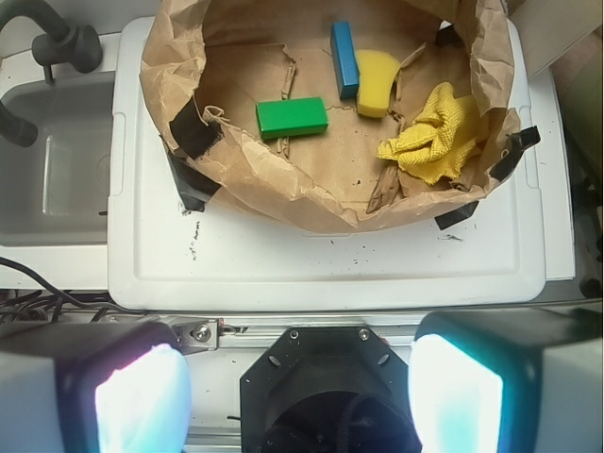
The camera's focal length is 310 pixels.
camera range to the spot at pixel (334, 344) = 10.5 inches
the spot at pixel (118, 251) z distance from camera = 11.6 inches
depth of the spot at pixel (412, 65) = 11.1 inches
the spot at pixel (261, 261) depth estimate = 11.4 inches
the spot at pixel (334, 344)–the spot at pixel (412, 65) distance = 10.4 inches
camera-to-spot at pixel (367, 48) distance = 11.5 inches
